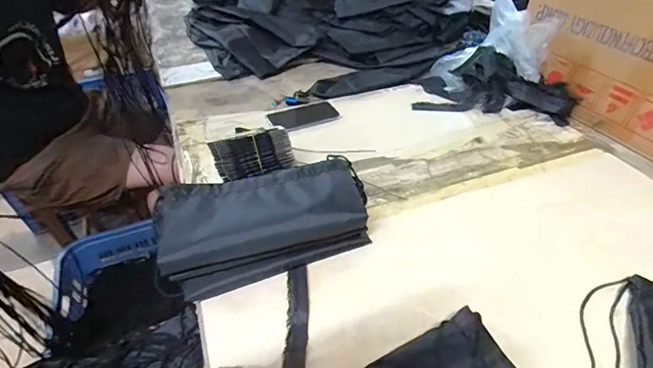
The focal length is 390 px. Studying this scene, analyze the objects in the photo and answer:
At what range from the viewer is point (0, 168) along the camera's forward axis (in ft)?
3.419

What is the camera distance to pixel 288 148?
621mm

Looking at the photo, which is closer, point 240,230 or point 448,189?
point 240,230

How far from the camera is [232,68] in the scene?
1.049 meters

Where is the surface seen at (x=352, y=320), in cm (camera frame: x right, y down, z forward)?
(3.2, 16.9, 48.1)

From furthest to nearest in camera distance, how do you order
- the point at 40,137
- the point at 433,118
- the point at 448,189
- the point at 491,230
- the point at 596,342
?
the point at 40,137 > the point at 433,118 > the point at 448,189 > the point at 491,230 > the point at 596,342

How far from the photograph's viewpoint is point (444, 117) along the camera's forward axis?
2.803ft

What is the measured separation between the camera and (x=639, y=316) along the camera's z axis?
0.471m

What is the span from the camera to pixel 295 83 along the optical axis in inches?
39.44

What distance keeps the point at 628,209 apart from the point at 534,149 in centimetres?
18.4

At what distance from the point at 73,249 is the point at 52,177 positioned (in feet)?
1.085

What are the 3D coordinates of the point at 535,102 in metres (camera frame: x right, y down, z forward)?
(0.444, -0.172, 0.822)

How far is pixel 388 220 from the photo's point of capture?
60.5 cm

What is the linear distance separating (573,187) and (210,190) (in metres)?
0.611

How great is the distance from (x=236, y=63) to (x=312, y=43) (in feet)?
0.709

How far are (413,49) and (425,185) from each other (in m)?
0.556

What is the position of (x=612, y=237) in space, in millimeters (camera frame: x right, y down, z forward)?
(439, 83, 594)

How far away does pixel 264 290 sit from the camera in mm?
514

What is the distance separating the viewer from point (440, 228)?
1.922ft

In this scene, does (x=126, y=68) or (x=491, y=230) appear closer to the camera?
(x=491, y=230)

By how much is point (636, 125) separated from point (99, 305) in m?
1.390

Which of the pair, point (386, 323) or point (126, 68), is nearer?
point (386, 323)

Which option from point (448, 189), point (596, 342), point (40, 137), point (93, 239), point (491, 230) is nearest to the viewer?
point (596, 342)
